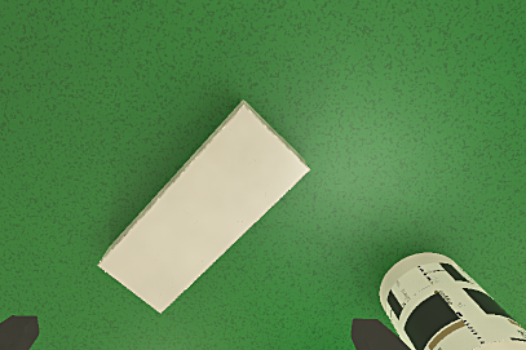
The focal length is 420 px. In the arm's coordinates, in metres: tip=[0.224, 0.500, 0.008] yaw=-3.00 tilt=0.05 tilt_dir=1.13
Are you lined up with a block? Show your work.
Block: at (204, 208)
Spot straight below the gripper: (212, 215)
Offset right in the image ≈ -0.004 m
Offset up in the image ≈ 0.005 m
Image right, in the arm's axes = (cos(yaw), sin(yaw)) = (cos(-3.00), sin(-3.00)) = (-0.990, -0.141)
Image up, in the arm's axes = (-sin(yaw), cos(yaw)) = (0.141, -0.990)
Move = offset right × image right + offset up × image up = -0.004 × (-0.990, -0.141) + 0.005 × (0.141, -0.990) = (0.005, -0.004) m
New position = tip + move = (0.224, 0.500) + (0.005, -0.004) = (0.229, 0.496) m
Length of the move = √(0.005² + (-0.004)²) = 0.006 m
Lined up (within 0.02 m)? 0.006 < 0.02, so yes
